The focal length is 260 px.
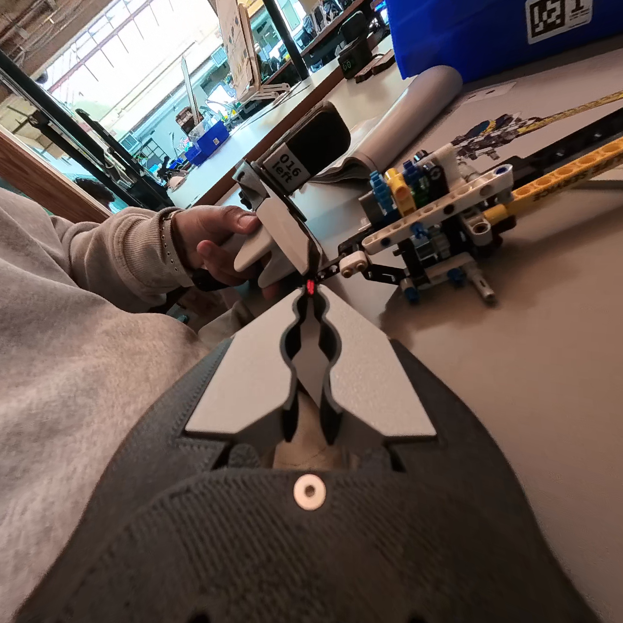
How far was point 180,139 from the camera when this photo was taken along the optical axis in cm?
453.7

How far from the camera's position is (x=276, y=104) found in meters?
1.112

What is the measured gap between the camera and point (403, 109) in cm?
25.3

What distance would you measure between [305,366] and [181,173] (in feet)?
7.419

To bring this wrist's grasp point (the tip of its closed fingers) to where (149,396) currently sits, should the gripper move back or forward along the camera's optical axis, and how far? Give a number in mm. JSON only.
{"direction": "forward", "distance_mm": 23}

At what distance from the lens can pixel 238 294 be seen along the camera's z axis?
299mm

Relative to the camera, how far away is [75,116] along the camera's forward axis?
13.933 feet

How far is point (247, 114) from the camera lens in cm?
442.0

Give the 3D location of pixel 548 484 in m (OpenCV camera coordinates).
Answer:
(0.074, 0.054, 0.081)

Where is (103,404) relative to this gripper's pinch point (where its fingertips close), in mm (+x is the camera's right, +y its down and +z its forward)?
(-129, 72, 9)

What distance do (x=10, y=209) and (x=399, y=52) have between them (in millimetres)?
442

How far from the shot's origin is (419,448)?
0.061 meters

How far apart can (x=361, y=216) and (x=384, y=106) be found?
0.267 m

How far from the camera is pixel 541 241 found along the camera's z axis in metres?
0.129

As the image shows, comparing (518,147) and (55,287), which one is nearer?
(518,147)

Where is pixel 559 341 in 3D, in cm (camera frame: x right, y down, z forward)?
(9.6, 1.2, 10.1)

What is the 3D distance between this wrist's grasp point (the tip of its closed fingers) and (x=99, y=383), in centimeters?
15.4

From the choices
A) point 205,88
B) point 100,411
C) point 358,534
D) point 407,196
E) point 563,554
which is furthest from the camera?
point 205,88

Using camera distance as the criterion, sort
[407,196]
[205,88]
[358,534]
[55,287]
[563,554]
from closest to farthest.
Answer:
[358,534] → [563,554] → [407,196] → [55,287] → [205,88]

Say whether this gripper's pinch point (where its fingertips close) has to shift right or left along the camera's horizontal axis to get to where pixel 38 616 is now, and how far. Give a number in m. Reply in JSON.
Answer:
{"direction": "left", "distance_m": 0.041}

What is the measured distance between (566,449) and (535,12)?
0.315 metres

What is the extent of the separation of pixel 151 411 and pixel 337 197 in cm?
28.2

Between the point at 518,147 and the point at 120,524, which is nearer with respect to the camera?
the point at 120,524

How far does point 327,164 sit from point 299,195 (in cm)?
11.9

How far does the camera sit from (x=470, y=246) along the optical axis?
137 mm

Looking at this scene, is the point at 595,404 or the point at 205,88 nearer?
the point at 595,404

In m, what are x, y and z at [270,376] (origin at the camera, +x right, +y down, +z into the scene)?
(-0.013, 0.020, 0.079)
